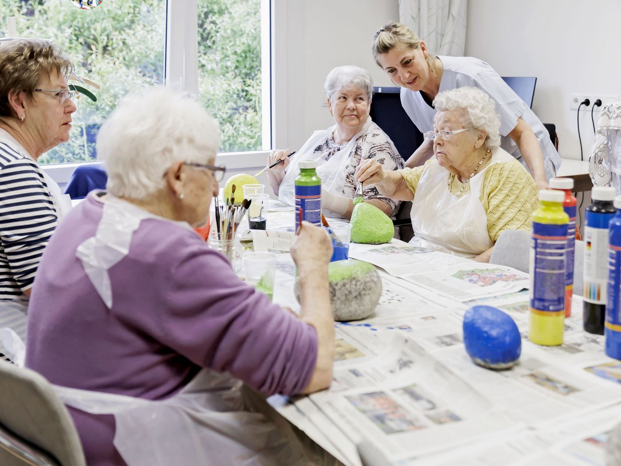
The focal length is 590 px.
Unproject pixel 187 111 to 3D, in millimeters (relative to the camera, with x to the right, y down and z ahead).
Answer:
(-206, -204, 988)

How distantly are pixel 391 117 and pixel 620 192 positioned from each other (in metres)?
1.17

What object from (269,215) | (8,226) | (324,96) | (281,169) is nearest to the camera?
(8,226)

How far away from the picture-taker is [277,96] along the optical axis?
3906 millimetres

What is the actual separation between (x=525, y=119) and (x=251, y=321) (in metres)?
1.98

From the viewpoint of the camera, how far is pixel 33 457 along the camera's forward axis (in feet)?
3.00

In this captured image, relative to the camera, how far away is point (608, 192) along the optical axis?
1.07m

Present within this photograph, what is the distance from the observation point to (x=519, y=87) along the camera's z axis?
3793 mm

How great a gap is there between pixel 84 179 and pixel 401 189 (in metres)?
1.52

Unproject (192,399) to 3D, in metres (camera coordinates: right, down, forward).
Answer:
(-0.20, 0.28, 1.00)

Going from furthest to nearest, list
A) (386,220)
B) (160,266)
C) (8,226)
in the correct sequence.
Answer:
(386,220)
(8,226)
(160,266)

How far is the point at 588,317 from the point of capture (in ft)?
3.72

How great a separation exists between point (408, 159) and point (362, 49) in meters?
1.64

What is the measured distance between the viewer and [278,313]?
0.93m

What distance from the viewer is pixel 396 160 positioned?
2.58m

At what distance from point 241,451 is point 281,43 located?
10.6 feet

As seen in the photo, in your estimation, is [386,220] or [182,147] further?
[386,220]

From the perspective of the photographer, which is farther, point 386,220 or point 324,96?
point 324,96

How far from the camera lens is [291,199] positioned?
2.69 meters

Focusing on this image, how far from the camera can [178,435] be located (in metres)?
0.99

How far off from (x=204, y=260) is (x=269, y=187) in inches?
125

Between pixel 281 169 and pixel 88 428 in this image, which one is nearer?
pixel 88 428

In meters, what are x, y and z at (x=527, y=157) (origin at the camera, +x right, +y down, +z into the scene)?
(0.85, -0.30, 2.32)
